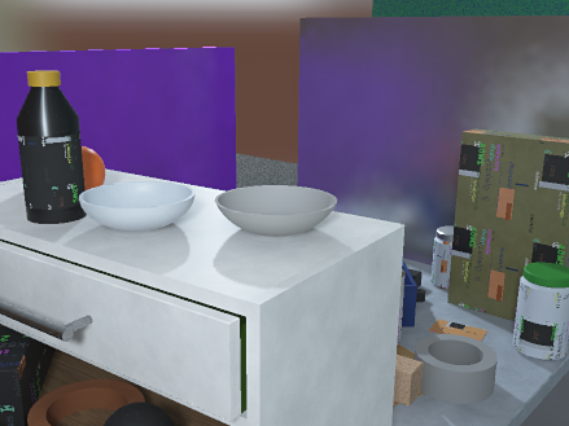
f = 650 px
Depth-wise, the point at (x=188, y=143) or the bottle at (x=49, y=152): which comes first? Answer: The bottle at (x=49, y=152)
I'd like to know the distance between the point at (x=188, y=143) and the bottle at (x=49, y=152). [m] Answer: ~0.990 m
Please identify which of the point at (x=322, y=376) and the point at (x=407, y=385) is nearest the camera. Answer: The point at (x=322, y=376)
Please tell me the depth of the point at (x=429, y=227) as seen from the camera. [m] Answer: ~1.434 m
